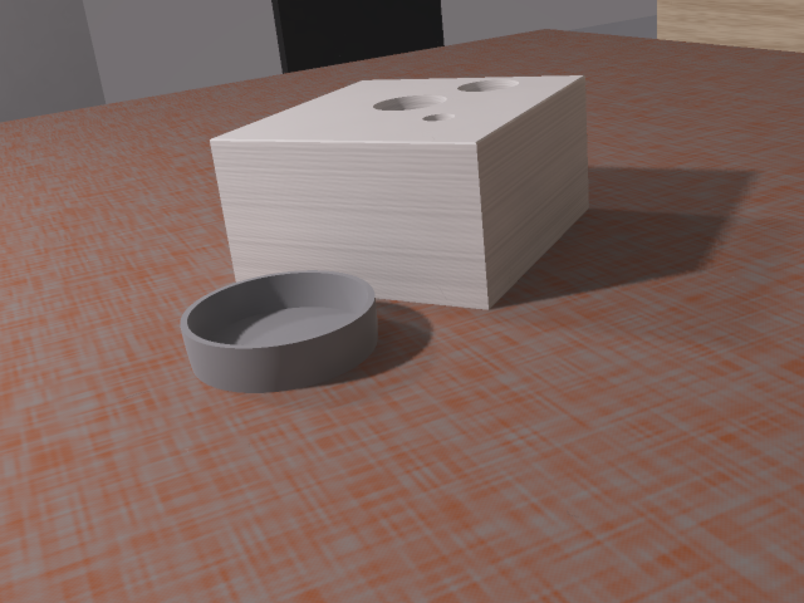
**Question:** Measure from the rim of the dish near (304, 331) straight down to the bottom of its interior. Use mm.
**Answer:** 11 mm

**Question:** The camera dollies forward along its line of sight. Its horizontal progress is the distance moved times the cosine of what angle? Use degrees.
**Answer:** 22 degrees

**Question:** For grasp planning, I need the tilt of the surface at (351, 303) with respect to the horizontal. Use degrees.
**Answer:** 86 degrees

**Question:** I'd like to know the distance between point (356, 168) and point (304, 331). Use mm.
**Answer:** 51 mm

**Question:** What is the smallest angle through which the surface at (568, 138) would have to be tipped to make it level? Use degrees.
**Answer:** 90 degrees

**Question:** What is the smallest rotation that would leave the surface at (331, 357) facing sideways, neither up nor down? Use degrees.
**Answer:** 3 degrees

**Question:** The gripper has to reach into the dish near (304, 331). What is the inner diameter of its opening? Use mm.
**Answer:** 50 mm

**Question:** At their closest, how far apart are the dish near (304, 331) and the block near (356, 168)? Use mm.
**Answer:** 12 mm

